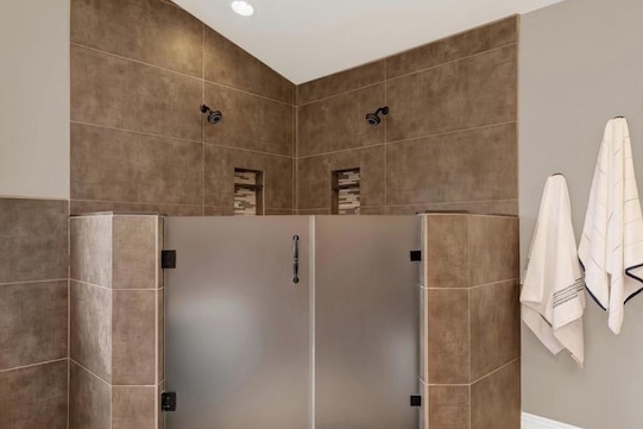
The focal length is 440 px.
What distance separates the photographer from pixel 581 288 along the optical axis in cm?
237

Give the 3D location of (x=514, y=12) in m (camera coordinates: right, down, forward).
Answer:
(1.12, -1.18, 2.69)

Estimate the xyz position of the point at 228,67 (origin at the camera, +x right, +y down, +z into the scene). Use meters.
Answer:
(-0.72, -1.13, 3.42)

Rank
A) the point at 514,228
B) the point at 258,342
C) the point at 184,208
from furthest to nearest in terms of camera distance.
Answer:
the point at 184,208 > the point at 514,228 > the point at 258,342

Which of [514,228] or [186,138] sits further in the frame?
[186,138]

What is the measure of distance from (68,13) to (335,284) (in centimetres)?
225

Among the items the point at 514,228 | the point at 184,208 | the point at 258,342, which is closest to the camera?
the point at 258,342

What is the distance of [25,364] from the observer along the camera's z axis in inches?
94.6

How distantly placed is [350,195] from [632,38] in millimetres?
2008

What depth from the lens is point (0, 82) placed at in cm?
236

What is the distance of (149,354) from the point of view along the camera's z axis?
6.89 ft

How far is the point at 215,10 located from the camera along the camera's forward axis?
3.10 meters

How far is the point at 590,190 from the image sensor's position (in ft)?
7.94

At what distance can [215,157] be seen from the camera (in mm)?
3326

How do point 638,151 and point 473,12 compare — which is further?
point 473,12

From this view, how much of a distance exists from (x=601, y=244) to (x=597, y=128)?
2.06ft

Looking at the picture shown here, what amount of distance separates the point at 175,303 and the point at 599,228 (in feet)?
7.01

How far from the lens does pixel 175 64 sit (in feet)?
10.2

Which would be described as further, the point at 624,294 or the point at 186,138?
the point at 186,138

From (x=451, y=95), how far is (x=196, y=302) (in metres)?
2.06

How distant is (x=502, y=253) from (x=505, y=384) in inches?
28.5

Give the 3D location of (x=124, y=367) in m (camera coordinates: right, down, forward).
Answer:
(-0.96, 0.74, 2.09)

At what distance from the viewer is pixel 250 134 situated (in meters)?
3.56
